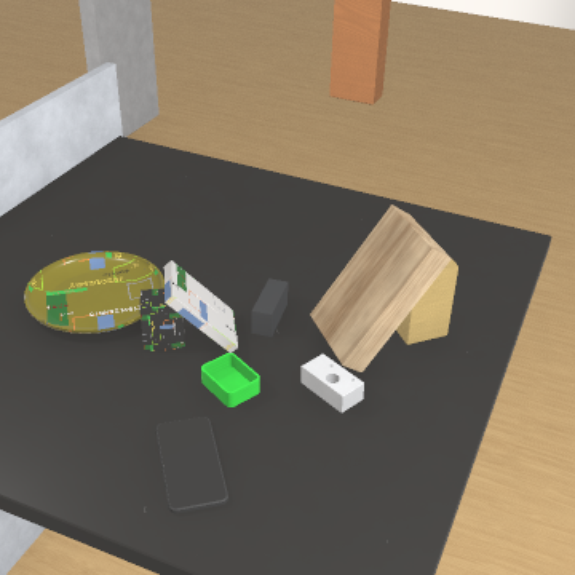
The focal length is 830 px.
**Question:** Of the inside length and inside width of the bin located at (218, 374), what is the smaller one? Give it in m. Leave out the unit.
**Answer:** 0.05

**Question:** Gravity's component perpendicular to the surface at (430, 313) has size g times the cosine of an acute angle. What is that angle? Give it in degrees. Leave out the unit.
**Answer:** 90

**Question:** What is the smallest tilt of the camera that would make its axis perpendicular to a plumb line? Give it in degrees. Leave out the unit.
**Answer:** 35

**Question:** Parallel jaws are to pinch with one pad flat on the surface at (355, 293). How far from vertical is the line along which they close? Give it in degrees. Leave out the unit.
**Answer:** 55

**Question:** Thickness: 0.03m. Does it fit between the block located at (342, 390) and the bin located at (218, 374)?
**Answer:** Yes

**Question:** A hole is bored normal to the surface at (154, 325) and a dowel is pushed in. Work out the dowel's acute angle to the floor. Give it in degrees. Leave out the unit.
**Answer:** 0

